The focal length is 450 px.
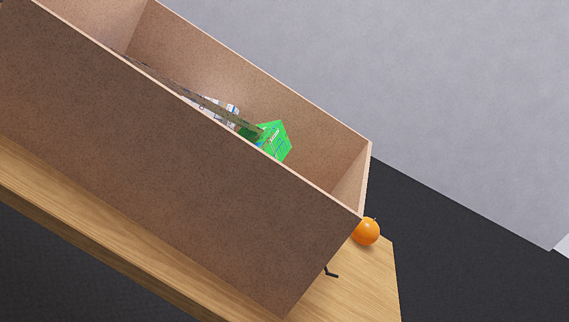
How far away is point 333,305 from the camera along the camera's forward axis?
81.6 cm

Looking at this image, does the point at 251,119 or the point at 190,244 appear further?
the point at 251,119

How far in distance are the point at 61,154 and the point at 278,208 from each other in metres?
0.35

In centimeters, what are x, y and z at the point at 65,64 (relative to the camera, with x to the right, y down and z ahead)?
(-31.9, -14.1, 65.5)

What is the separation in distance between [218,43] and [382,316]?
2.191 ft

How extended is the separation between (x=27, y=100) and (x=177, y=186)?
267 millimetres

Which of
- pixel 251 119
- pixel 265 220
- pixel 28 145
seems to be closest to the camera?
pixel 265 220

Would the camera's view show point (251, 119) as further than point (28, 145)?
Yes

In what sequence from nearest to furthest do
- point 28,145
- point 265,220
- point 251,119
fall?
point 265,220 < point 28,145 < point 251,119

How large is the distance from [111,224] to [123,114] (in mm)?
168

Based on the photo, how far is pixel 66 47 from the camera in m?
0.65

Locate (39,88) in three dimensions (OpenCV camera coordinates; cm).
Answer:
(-36.8, -10.9, 67.7)

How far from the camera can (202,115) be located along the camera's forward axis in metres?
0.63

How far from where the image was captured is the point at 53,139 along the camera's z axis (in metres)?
0.70

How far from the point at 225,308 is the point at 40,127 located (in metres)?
0.40

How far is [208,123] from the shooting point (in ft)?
2.08

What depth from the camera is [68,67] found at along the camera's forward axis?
0.66m

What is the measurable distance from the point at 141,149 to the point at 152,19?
0.46 metres

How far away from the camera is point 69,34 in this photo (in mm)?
639

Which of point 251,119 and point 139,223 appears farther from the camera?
point 251,119

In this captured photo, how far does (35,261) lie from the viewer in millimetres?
1517

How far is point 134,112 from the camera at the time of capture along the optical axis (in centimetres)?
65.5

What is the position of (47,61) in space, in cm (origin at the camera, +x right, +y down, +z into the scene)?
(-34.8, -14.6, 66.0)
